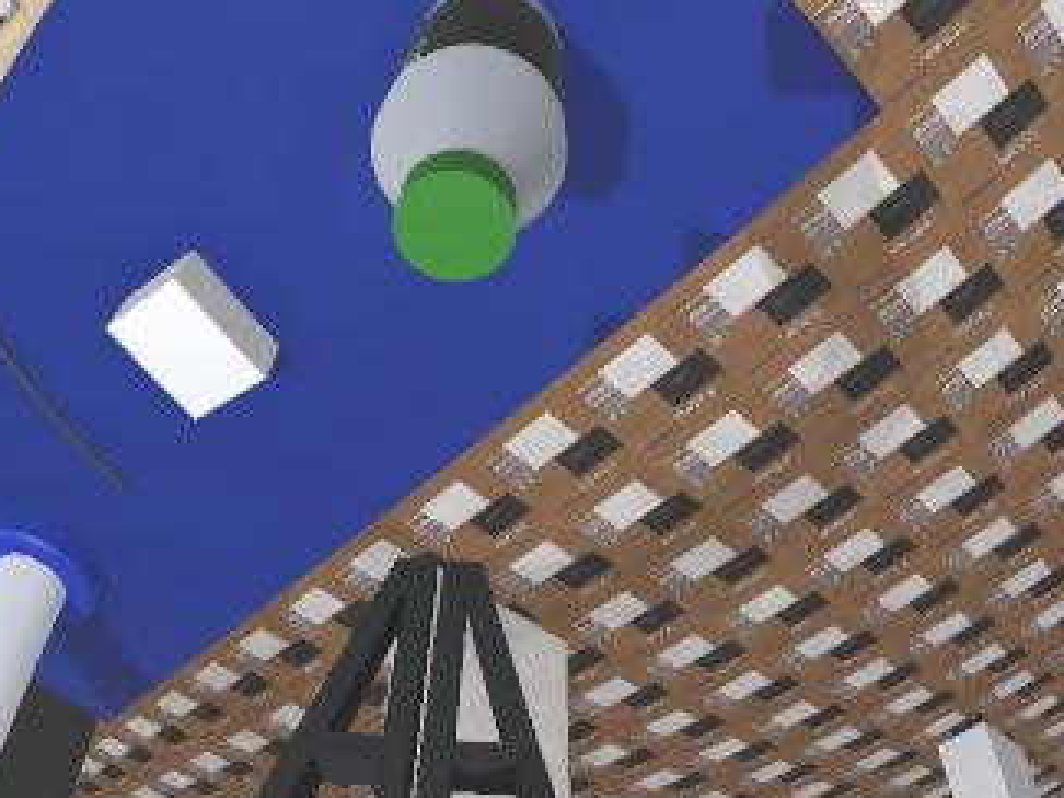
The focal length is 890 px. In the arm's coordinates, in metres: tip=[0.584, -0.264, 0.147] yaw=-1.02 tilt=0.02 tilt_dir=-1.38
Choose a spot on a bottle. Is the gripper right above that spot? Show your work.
Bottle: pixel (471, 133)
Where the gripper would land: (492, 141)
Offset right in the picture ≈ -0.005 m
Offset up in the picture ≈ 0.001 m
Picture right, in the arm's axes = (cos(yaw), sin(yaw)) = (cos(-1.02), sin(-1.02)) = (0.523, -0.852)
Picture up, in the arm's axes = (-sin(yaw), cos(yaw)) = (0.852, 0.523)
Move = offset right × picture right + offset up × picture up = -0.005 × (0.523, -0.852) + 0.001 × (0.852, 0.523) = (-0.002, 0.005) m
New position = tip + move = (0.584, -0.264) + (-0.002, 0.005) = (0.582, -0.259) m
Length of the move = √((-0.002)² + 0.005²) = 0.005 m
Lined up (within 0.02 m)? 0.005 < 0.02, so yes
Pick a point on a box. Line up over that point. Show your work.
Box: pixel (195, 336)
Where the gripper would land: (492, 141)
Offset right in the picture ≈ -0.138 m
Offset up in the picture ≈ -0.138 m
Picture right, in the arm's axes = (cos(yaw), sin(yaw)) = (cos(-1.02), sin(-1.02)) = (0.523, -0.852)
Picture up, in the arm's axes = (-sin(yaw), cos(yaw)) = (0.852, 0.523)
Move = offset right × picture right + offset up × picture up = -0.138 × (0.523, -0.852) + (-0.138) × (0.852, 0.523) = (-0.190, 0.045) m
New position = tip + move = (0.584, -0.264) + (-0.190, 0.045) = (0.394, -0.219) m
Length of the move = √((-0.190)² + 0.045²) = 0.195 m
Lined up before the move (within 0.02 m)? 0.195 ≥ 0.02, so no
